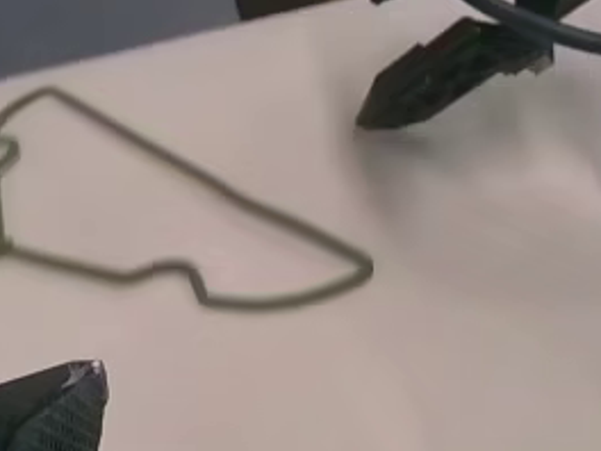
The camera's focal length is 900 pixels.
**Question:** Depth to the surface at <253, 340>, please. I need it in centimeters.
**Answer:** 28.5 cm

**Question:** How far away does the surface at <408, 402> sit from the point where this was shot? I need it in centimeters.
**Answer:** 24.3 cm

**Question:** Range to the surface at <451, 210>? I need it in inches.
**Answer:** 12.4 in

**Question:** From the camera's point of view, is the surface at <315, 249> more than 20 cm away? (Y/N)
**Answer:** Y

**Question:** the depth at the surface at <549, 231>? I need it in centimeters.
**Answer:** 29.2 cm

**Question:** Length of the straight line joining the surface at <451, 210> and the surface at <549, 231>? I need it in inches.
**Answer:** 1.5 in

